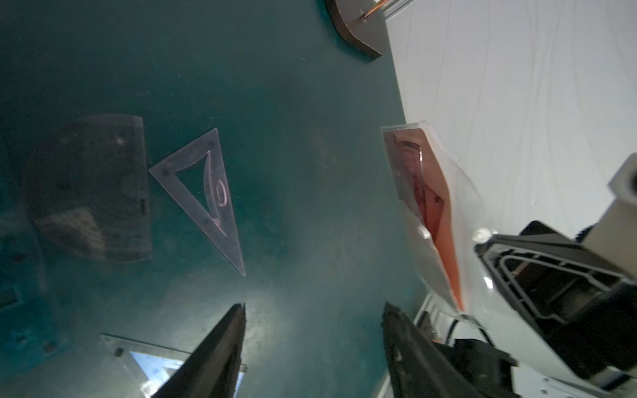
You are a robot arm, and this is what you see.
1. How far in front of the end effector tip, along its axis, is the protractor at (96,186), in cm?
6.7 cm
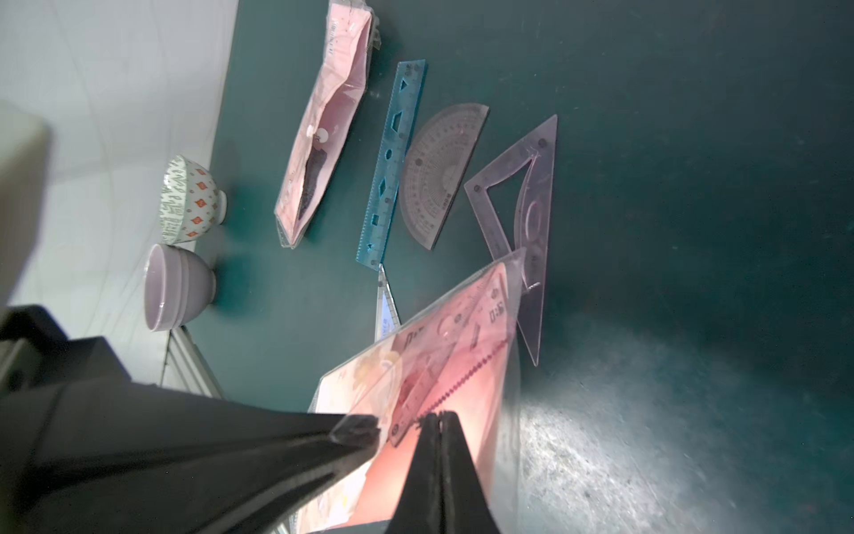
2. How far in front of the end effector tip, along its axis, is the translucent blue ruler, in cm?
19.7 cm
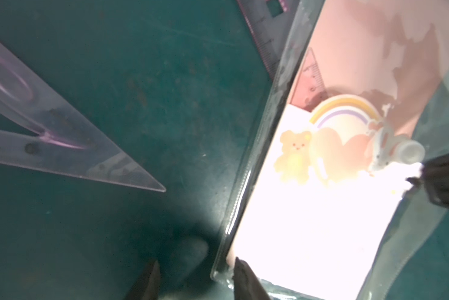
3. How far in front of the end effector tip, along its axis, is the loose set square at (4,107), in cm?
1.9 cm
